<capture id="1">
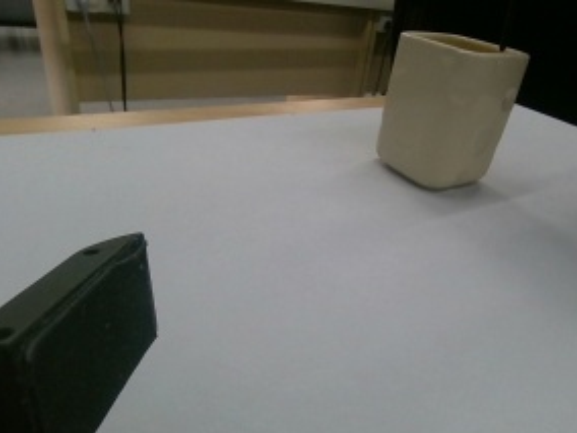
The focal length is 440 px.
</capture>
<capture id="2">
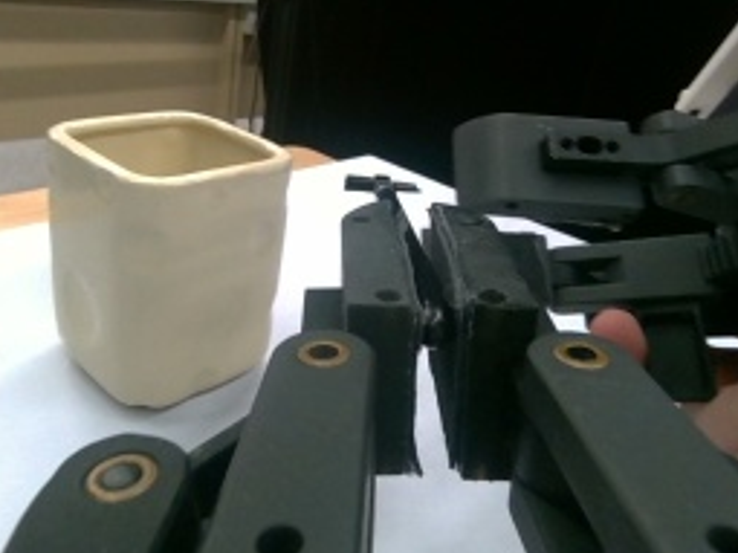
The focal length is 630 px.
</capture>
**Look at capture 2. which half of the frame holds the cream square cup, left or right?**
left

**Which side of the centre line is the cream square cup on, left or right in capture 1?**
right

